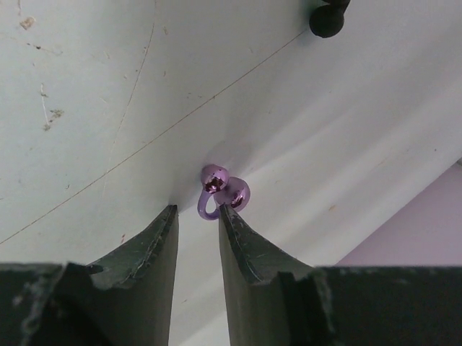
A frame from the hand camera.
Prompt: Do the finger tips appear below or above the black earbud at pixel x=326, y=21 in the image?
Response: Below.

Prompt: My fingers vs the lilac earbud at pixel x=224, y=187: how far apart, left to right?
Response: 13 mm to the right.

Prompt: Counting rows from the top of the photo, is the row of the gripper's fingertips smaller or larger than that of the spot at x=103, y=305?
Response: Smaller.

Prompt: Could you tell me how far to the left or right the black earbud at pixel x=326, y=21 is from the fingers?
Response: 49 mm to the right.

